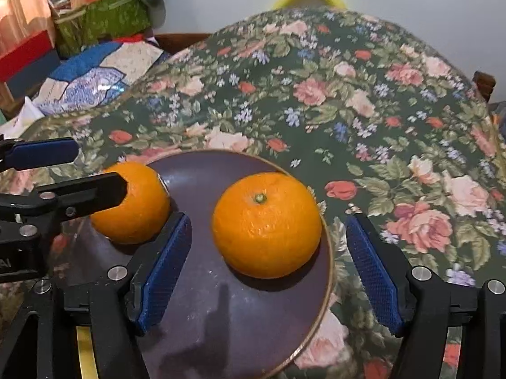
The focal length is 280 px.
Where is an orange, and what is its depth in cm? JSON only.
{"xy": [266, 224], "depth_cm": 14.7}
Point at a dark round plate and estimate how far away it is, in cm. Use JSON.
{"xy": [229, 331], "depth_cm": 14.6}
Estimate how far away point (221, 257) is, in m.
0.185
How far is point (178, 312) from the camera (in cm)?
15.6
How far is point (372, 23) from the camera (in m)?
0.475
